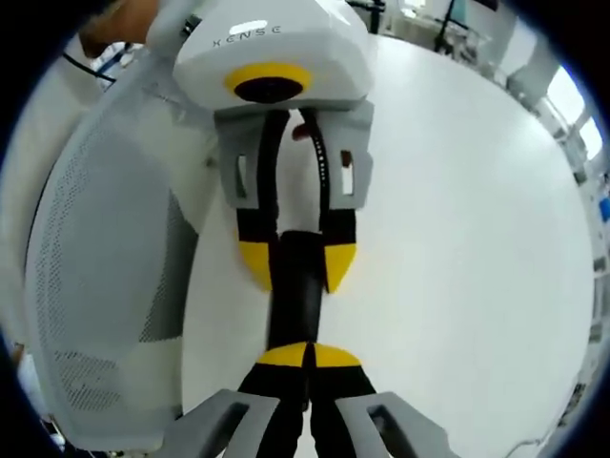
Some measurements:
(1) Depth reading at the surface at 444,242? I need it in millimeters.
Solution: 168 millimetres.
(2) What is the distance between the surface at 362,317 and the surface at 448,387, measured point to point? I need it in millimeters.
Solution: 138 millimetres.
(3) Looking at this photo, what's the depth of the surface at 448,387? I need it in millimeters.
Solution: 130 millimetres.
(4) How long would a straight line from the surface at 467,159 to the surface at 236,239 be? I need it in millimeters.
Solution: 305 millimetres.
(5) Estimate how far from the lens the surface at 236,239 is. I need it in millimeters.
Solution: 180 millimetres.
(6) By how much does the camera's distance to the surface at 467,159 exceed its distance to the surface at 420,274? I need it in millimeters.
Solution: 28 millimetres.
